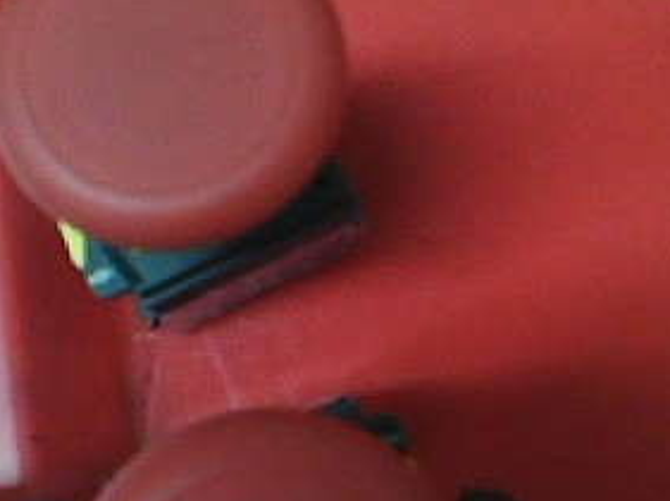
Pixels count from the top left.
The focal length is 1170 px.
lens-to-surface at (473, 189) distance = 0.198 meters
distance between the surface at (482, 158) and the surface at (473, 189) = 0.006 meters
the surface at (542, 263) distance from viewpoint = 0.196 meters
